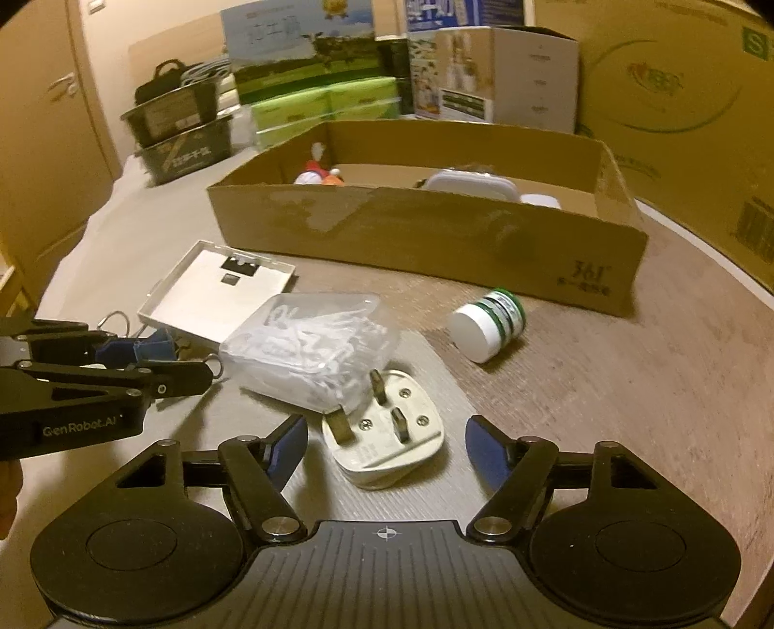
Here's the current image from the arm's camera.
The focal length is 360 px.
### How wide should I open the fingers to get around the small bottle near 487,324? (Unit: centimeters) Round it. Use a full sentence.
Side to side, the width of the small bottle near 487,324 is about 3 centimeters.

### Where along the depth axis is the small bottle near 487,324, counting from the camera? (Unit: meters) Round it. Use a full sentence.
From where the picture was taken, the small bottle near 487,324 is about 0.18 meters away.

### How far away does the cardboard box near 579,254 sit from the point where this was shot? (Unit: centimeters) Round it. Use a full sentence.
The cardboard box near 579,254 lies at roughly 19 centimeters from the camera.

